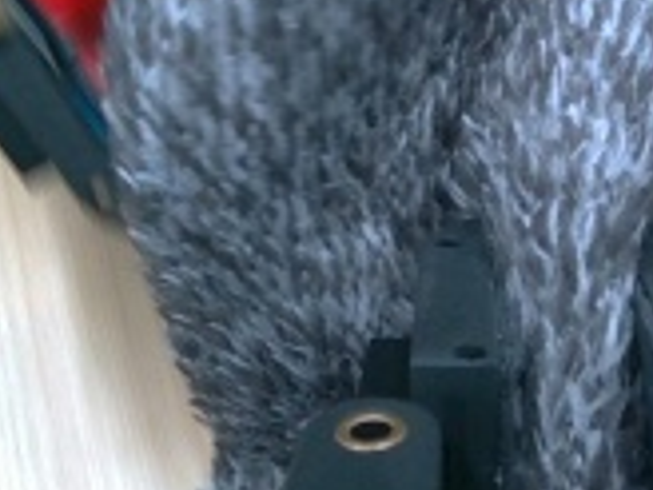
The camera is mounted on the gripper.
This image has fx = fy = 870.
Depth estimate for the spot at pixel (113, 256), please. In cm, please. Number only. 21.6
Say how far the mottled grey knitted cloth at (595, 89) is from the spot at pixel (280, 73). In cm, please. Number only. 3.4
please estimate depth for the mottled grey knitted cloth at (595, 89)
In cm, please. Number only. 9.1
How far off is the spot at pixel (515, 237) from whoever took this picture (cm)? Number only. 9.0
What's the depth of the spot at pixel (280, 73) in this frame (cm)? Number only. 9.6
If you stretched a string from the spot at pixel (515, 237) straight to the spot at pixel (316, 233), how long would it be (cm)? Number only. 2.5
